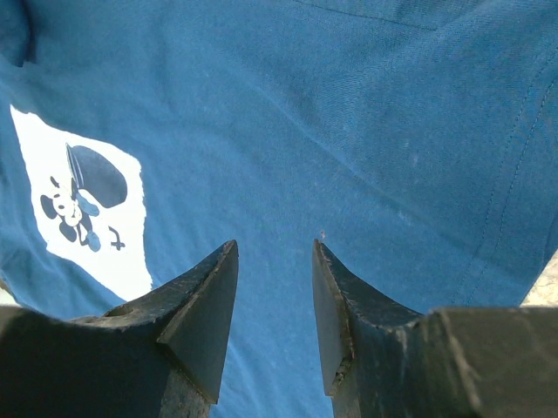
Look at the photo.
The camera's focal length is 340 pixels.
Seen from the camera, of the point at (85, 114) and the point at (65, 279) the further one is the point at (65, 279).
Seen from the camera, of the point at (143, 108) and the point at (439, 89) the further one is the point at (143, 108).
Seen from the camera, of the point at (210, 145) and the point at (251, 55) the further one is the point at (210, 145).
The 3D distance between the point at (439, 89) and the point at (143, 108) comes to 19.6 cm.
